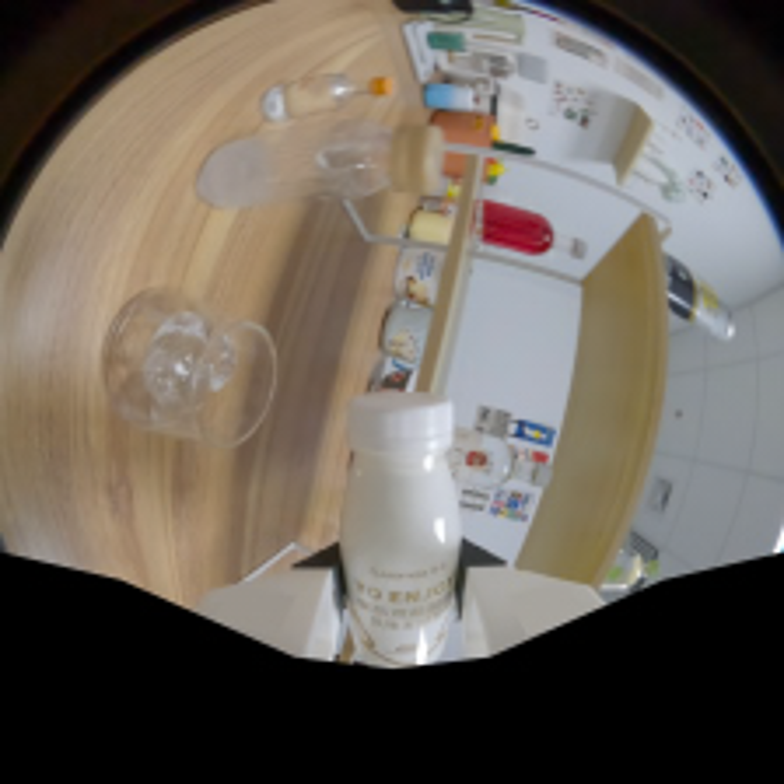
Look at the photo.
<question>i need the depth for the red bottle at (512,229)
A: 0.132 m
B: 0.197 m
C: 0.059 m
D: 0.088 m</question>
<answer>B: 0.197 m</answer>
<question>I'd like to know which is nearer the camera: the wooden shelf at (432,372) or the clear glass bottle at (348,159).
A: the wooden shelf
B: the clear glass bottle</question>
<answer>B: the clear glass bottle</answer>
